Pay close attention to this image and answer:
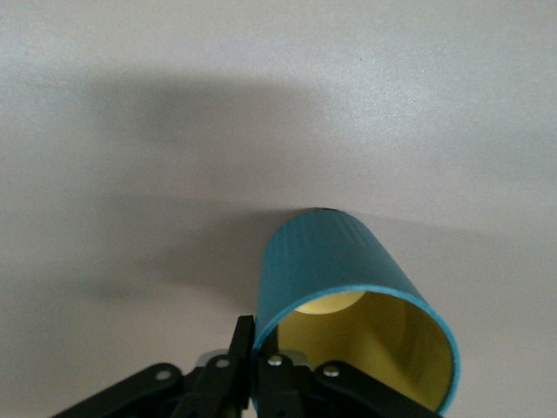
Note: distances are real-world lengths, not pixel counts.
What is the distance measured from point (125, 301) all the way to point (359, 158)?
0.176 m

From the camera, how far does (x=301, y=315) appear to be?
217 millimetres

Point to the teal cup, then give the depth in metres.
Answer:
(335, 270), 0.130 metres

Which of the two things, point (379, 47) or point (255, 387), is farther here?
point (379, 47)

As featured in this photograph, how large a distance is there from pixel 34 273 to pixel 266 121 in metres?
0.180

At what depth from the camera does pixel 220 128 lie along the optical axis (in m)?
0.189

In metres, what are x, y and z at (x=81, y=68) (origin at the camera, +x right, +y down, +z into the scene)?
(-0.108, -0.077, 0.181)

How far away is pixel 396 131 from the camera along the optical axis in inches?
7.37

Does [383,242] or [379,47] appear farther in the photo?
[383,242]

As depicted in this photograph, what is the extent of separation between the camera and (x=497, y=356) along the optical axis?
0.755ft

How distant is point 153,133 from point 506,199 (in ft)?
0.687

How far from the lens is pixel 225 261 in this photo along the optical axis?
21.3cm

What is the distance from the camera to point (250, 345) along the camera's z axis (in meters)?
0.137

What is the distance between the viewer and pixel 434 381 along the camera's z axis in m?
0.138

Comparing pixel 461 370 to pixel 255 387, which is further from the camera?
pixel 461 370

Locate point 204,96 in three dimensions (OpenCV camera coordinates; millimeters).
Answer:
(-41, -62, 184)

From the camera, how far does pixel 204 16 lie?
0.565 ft

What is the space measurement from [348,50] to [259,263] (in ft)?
0.433
